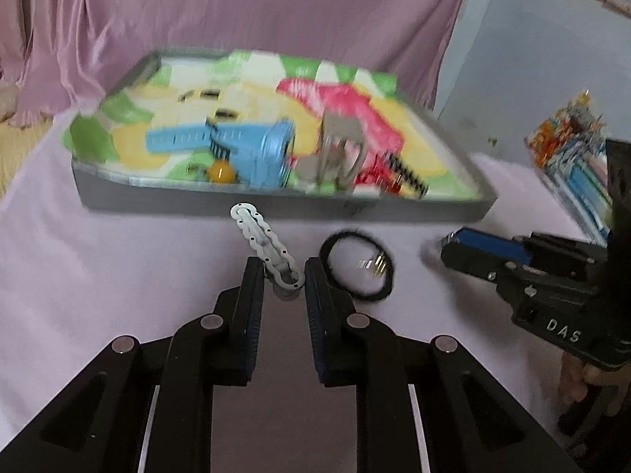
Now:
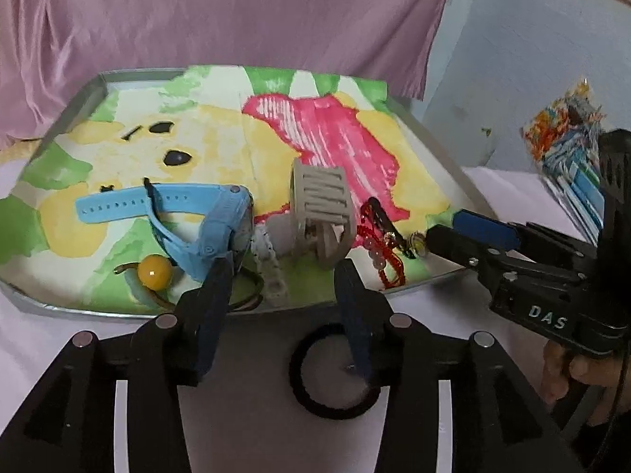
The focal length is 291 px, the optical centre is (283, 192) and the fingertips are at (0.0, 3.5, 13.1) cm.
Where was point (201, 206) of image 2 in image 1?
[251, 141]
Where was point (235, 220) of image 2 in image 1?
[286, 139]
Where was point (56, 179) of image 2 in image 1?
[125, 117]
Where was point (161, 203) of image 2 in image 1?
[219, 137]
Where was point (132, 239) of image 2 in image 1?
[192, 162]
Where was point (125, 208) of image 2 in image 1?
[187, 140]
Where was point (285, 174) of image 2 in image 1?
[312, 134]
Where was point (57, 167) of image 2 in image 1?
[125, 109]
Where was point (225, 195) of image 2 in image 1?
[277, 124]
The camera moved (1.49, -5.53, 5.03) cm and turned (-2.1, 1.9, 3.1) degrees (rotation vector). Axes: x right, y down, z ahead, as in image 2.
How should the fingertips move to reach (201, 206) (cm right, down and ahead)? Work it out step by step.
Same point in image 1: (251, 141)
Lens distortion: small
With the camera's turn undone = (251, 141) rotated by (2.1, -1.9, -3.1) degrees = (238, 132)
Disparity in y = 132 − 206 = -74 px
Pixels from centre = 132 − 192 = -60 px
Depth = (focal length × move down − pixels from centre × move ahead) ÷ disparity = (291 × (-5.53) − (-60) × 5.03) ÷ (-74) = (-1609.23 − (-301.8)) ÷ (-74) = -1307.43 ÷ (-74) = 17.7 cm
Right of the camera = (x − centre x) × depth ÷ focal length = (201 − 283) × 17.7 ÷ 291 = -5.0 cm
Down from the camera = (y − centre y) × depth ÷ focal length = (206 − 192) × 17.7 ÷ 291 = 0.9 cm
From the fingertips = (right, down, depth) − fingertips = (-5.0, 0.9, 17.7) − (0.0, 3.5, 13.1) = (-5.0, -2.6, 4.6) cm
Between the fingers? no
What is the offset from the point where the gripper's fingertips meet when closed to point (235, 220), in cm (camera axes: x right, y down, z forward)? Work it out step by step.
Same point in image 1: (286, 139)
Lens distortion: small
With the camera's turn undone = (286, 139) rotated by (2.1, -1.9, -3.1) degrees = (273, 128)
Disparity in y = 128 − 220 = -92 px
Pixels from centre = 128 − 192 = -64 px
Depth = (focal length × move down − pixels from centre × move ahead) ÷ disparity = (291 × (-5.53) − (-64) × 5.03) ÷ (-92) = (-1609.23 − (-321.92)) ÷ (-92) = -1287.31 ÷ (-92) = 14.0 cm
Right of the camera = (x − centre x) × depth ÷ focal length = (235 − 283) × 14.0 ÷ 291 = -2.3 cm
Down from the camera = (y − centre y) × depth ÷ focal length = (220 − 192) × 14.0 ÷ 291 = 1.3 cm
From the fingertips = (right, down, depth) − fingertips = (-2.3, 1.3, 14.0) − (0.0, 3.5, 13.1) = (-2.3, -2.2, 0.9) cm
Between the fingers? no
